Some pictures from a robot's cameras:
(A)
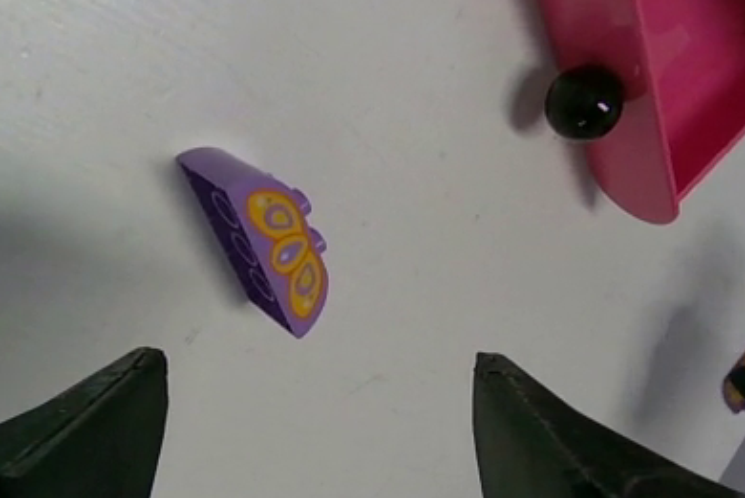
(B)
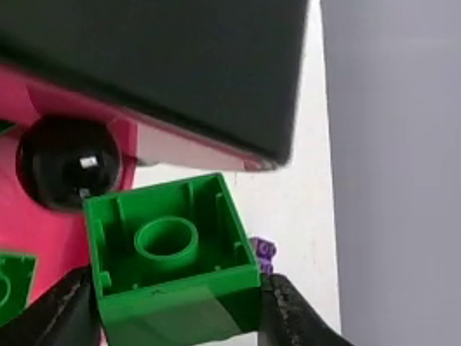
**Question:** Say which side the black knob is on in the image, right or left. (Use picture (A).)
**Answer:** Right.

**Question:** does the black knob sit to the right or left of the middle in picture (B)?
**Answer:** Left.

